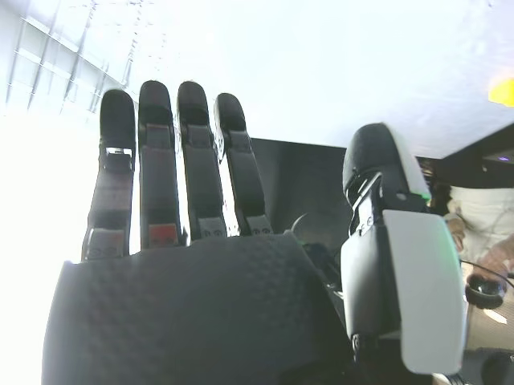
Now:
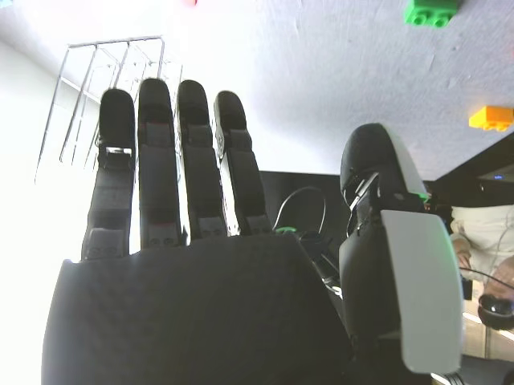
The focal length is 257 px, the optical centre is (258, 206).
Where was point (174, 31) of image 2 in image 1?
out of view
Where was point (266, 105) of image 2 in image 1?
[266, 65]
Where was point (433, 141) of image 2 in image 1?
[446, 116]
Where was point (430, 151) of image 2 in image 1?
[441, 127]
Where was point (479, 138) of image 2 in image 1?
[498, 115]
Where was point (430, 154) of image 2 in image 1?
[442, 130]
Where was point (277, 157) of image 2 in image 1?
[277, 125]
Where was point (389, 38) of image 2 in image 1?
out of view
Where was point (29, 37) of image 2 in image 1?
out of view
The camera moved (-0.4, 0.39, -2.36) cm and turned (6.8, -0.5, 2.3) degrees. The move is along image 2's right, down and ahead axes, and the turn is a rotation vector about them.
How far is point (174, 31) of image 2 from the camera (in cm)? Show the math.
In image 1: out of view, so can't triangulate
Depth ≈ 24.9 cm
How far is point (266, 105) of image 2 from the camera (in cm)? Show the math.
In image 1: (266, 65)
Lens distortion: small
With the camera's turn undone = (266, 65) rotated by (-6.8, 0.5, -2.3) degrees = (263, 102)
Disparity in x = 263 - 266 = -3 px, too small to triangulate
Depth ≈ 35.4 cm
